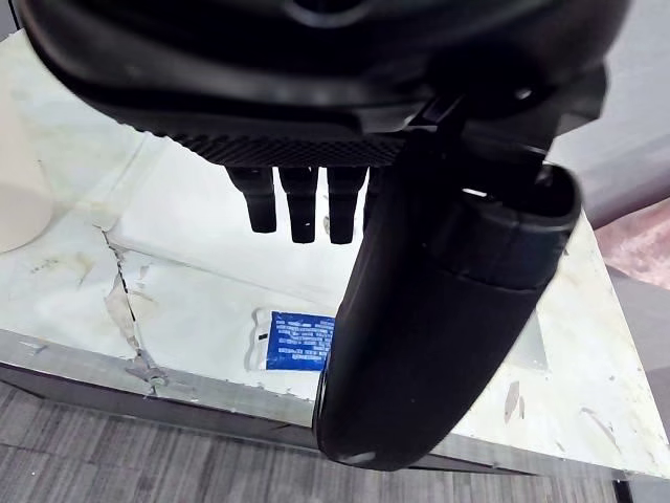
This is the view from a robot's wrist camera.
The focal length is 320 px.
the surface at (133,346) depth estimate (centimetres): 23.7
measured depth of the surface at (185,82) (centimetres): 4.9
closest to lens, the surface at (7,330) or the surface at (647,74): surface at (7,330)
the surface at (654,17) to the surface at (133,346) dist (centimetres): 69.1
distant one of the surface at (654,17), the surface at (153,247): surface at (654,17)
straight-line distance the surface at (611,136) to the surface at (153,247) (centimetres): 69.8
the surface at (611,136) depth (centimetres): 53.4
